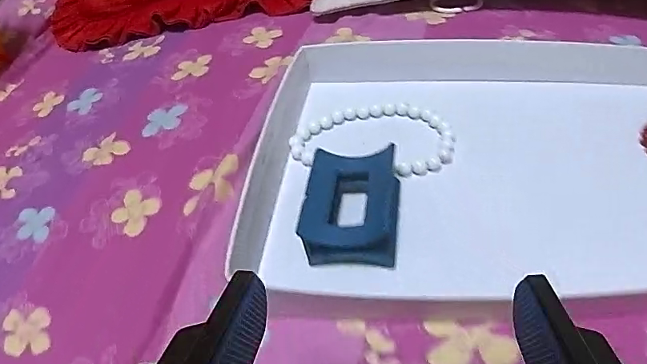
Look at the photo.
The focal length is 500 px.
> left or right: which way does the blue clip at column 334, row 175 go to reach the white tray at column 552, row 186?
right
> Given a 10 cm finger opening, is the blue clip at column 334, row 175 too wide?
Nope
